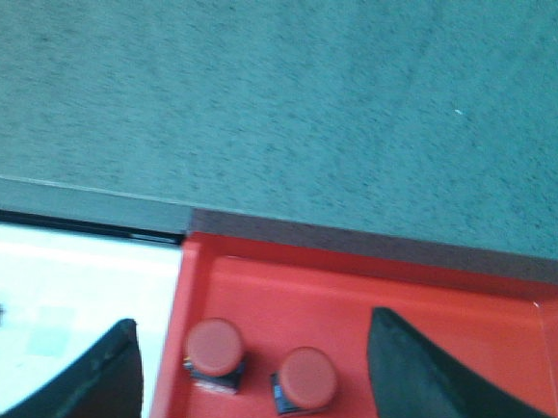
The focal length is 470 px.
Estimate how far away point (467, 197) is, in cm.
35.3
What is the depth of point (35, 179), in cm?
34.5
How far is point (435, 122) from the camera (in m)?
0.39
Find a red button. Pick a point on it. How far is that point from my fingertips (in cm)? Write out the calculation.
Where the fingertips would meet: pixel (260, 350), depth ≈ 11.7 cm
Red button: pixel (216, 349), depth ≈ 30.6 cm
Ahead = object depth - fingertip depth = 30.6 - 11.7 = 18.9 cm
Right of the fingertips ≈ -2.4 cm
Down from the fingertips ≈ 5.1 cm
Total distance = √(ahead² + right² + down²) = √(18.9² + (-2.4)² + 5.1²) = 19.7 cm
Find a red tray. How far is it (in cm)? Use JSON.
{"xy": [288, 296], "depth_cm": 40.8}
